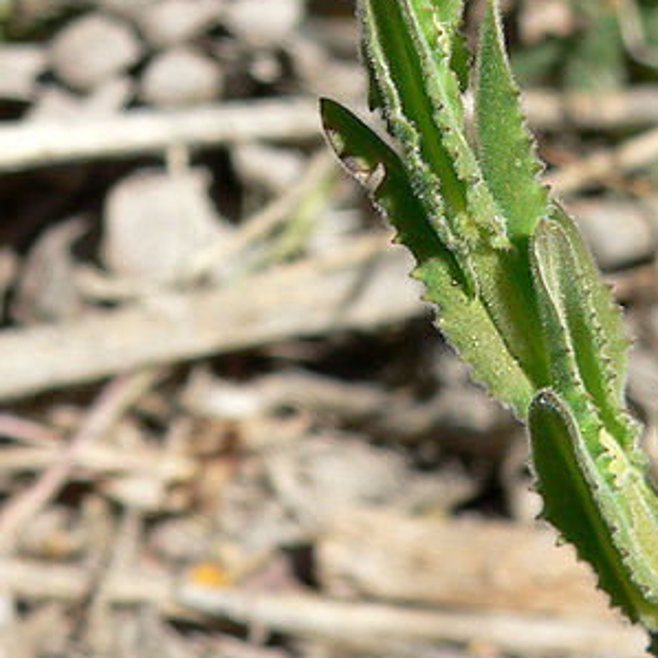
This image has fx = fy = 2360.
1. Before I pick it up, is the small stone at (159, 225) wider than 2.8 cm? Reply YES or NO.
NO
2. How far back from the lens is the small stone at (159, 225) (centimeters)? Reply in plain English.
In this image, the depth of the small stone at (159, 225) is roughly 29.4 cm.
